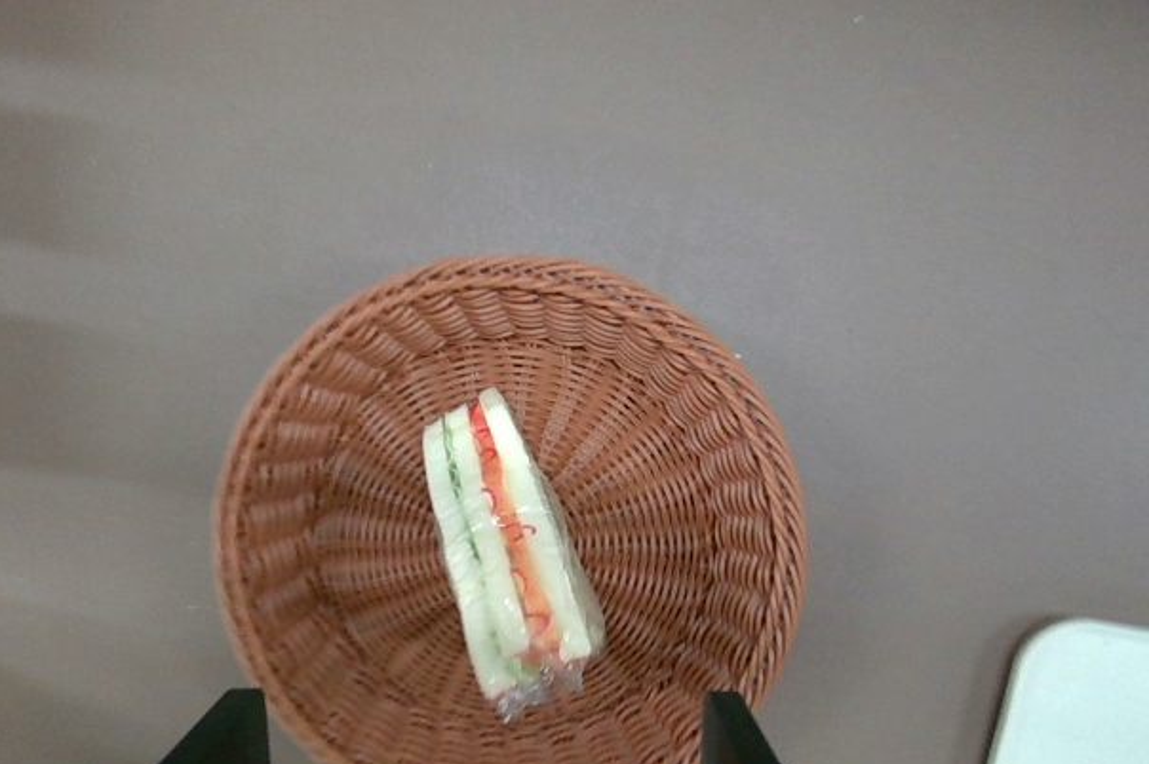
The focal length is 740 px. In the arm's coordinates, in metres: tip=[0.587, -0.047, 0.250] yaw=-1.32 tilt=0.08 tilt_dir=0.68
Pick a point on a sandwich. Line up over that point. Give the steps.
Sandwich: pixel (508, 552)
Going straight down, the gripper lands at: (527, 558)
Gap right in the picture ≈ -0.009 m
Gap up in the picture ≈ 0.002 m
Picture right, in the arm's axes = (cos(yaw), sin(yaw)) = (cos(-1.32), sin(-1.32)) = (0.248, -0.969)
Picture up, in the arm's axes = (-sin(yaw), cos(yaw)) = (0.969, 0.248)
Move = gap right * picture right + gap up * picture up = -0.009 * (0.248, -0.969) + 0.002 * (0.969, 0.248) = (0.000, 0.009) m
Target = tip + move = (0.587, -0.047) + (0.000, 0.009) = (0.587, -0.038) m
Distance to move = sqrt(0.000^2 + 0.009^2) = 0.009 m
Lined up before moving (within 0.02 m)? 0.009 < 0.02, so yes
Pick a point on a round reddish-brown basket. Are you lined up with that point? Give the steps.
Round reddish-brown basket: pixel (311, 495)
Going straight down, the gripper lands at: (527, 558)
Gap right in the picture ≈ -0.123 m
Gap up in the picture ≈ 0.017 m
Picture right, in the arm's axes = (cos(yaw), sin(yaw)) = (cos(-1.32), sin(-1.32)) = (0.248, -0.969)
Picture up, in the arm's axes = (-sin(yaw), cos(yaw)) = (0.969, 0.248)
Move = gap right * picture right + gap up * picture up = -0.123 * (0.248, -0.969) + 0.017 * (0.969, 0.248) = (-0.014, 0.123) m
Target = tip + move = (0.587, -0.047) + (-0.014, 0.123) = (0.573, 0.076) m
Distance to move = sqrt((-0.014)^2 + 0.123^2) = 0.124 m
Lined up (within 0.02 m)? 0.124 >= 0.02, so no
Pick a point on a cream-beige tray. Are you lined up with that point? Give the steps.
Cream-beige tray: pixel (1073, 761)
Going straight down, the gripper lands at: (527, 558)
Gap right in the picture ≈ 0.305 m
Gap up in the picture ≈ -0.145 m
Picture right, in the arm's axes = (cos(yaw), sin(yaw)) = (cos(-1.32), sin(-1.32)) = (0.248, -0.969)
Picture up, in the arm's axes = (-sin(yaw), cos(yaw)) = (0.969, 0.248)
Move = gap right * picture right + gap up * picture up = 0.305 * (0.248, -0.969) + (-0.145) * (0.969, 0.248) = (-0.065, -0.332) m
Target = tip + move = (0.587, -0.047) + (-0.065, -0.332) = (0.522, -0.379) m
Distance to move = sqrt((-0.065)^2 + (-0.332)^2) = 0.338 m
Lined up (within 0.02 m)? 0.338 >= 0.02, so no
